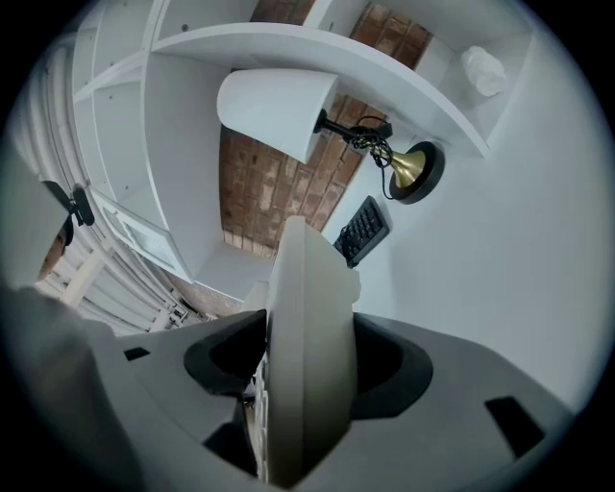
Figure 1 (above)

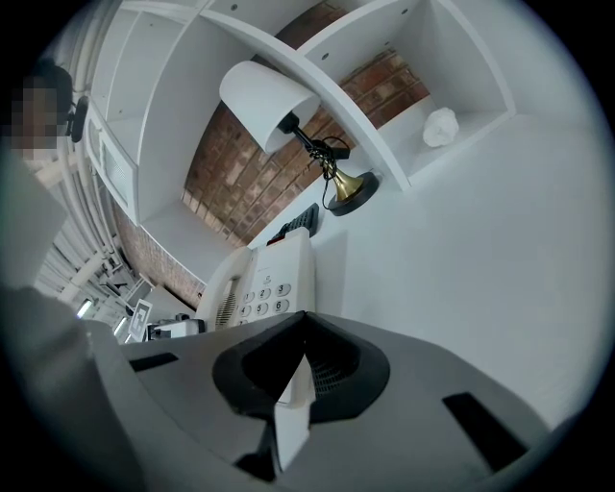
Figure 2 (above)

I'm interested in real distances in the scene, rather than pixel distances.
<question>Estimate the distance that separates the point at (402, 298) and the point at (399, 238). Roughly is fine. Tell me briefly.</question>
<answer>Just about 8cm.</answer>
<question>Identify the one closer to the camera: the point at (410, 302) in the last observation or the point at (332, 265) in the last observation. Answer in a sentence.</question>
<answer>The point at (410, 302) in the last observation is nearer the lens.</answer>
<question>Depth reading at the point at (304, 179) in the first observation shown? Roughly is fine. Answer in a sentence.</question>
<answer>That's 48cm.</answer>
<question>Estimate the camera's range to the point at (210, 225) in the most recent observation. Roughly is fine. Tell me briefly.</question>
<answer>Roughly 74cm from the viewpoint.</answer>
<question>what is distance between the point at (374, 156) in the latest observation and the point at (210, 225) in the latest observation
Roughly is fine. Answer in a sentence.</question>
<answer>That's roughly 84cm.</answer>
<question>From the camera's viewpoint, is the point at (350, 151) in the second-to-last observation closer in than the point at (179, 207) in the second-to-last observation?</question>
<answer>No.</answer>
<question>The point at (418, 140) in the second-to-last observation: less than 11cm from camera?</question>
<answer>No.</answer>
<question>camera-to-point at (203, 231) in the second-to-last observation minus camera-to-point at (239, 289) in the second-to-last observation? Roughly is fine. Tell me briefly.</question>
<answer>Estimated -8cm.</answer>
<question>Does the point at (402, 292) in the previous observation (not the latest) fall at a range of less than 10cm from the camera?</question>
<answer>No.</answer>
